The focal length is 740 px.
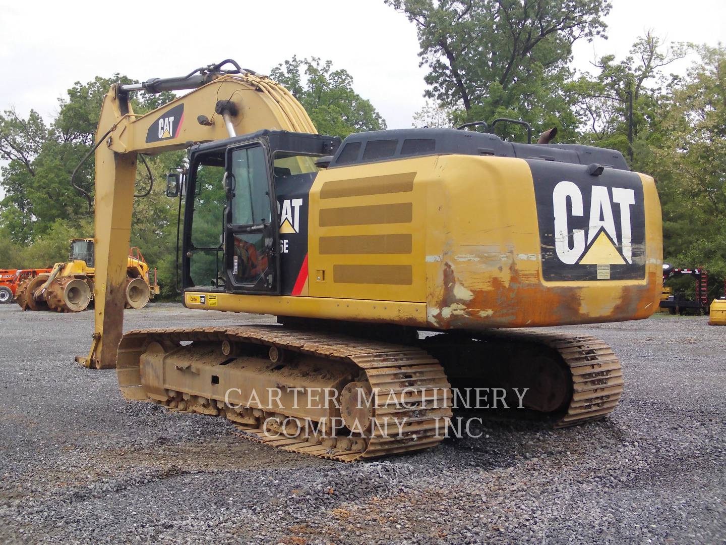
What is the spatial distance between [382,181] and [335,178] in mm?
540

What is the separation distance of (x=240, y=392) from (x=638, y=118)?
35.2 m

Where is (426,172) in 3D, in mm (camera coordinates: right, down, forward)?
(460, -723, 5383)

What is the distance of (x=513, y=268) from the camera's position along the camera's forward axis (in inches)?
208

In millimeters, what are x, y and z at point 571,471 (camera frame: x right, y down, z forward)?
(1515, 1438, 5371)

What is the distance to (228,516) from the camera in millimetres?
4246

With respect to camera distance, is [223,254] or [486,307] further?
[223,254]

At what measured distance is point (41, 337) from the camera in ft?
54.5

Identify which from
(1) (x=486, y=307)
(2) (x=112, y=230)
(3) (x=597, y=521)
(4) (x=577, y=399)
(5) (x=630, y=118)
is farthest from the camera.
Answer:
(5) (x=630, y=118)

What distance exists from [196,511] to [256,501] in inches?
14.3

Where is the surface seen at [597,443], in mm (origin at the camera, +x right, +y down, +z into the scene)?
(1953, 1424, 6164)

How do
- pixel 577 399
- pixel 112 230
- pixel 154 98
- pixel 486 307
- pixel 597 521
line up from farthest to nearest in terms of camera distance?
pixel 154 98 > pixel 112 230 > pixel 577 399 > pixel 486 307 > pixel 597 521

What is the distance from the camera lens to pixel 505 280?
5242mm

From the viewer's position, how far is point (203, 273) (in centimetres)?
767

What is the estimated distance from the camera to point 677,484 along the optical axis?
16.6 ft

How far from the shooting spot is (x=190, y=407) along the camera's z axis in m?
7.82

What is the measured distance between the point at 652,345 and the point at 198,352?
9.78 metres

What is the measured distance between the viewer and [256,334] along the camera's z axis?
21.4 feet

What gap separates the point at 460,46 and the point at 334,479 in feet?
107

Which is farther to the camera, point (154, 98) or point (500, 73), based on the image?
point (154, 98)

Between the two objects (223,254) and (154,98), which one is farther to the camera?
(154,98)

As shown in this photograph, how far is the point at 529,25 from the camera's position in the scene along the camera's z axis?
34.0 metres

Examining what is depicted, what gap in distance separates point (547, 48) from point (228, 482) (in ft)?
111
